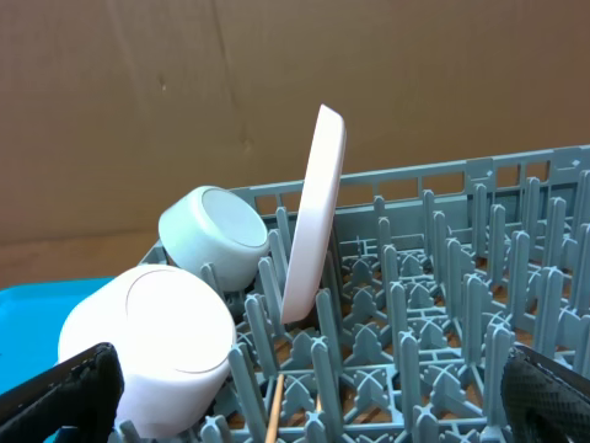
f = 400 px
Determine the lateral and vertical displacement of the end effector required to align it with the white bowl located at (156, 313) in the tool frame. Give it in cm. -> left: 10, down: 10
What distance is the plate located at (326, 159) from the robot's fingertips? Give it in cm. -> 18
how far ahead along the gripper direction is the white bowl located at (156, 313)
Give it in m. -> 0.14
